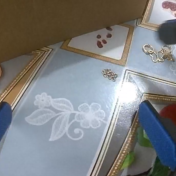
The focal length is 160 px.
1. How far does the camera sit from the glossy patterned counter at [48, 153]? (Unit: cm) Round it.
10
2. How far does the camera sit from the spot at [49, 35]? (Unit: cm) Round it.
14
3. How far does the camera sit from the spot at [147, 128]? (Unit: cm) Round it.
10
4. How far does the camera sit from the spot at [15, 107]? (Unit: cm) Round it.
12
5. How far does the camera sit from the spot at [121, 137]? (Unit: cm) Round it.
11
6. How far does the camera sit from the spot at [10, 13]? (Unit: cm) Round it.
10
